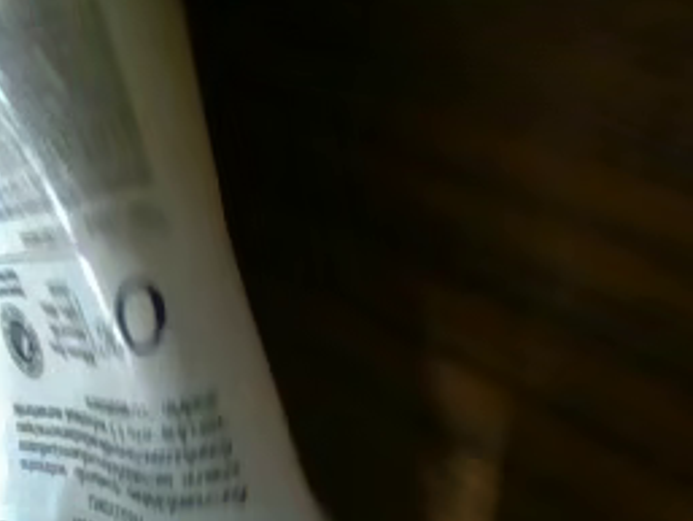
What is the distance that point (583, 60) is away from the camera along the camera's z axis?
9.1cm

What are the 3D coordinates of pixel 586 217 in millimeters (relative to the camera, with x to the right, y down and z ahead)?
(24, -5, 94)

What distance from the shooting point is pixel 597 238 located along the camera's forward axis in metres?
0.094

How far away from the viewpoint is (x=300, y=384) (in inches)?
4.57

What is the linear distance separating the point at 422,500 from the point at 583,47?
5.7cm

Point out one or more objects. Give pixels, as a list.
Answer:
- tube (114, 363)

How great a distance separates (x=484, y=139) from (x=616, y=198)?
1.5cm

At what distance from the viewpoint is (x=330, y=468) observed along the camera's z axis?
11.7 cm

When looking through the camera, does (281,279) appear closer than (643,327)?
No

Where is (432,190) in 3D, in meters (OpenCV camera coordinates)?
(0.009, -0.008, 0.101)

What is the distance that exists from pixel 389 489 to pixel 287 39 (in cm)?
5.8

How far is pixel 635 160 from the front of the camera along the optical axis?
0.297 feet

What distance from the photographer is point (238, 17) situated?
109 mm

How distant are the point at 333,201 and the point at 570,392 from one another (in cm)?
3.5

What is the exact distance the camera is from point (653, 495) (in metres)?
0.097

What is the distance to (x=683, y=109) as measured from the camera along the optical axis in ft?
0.287
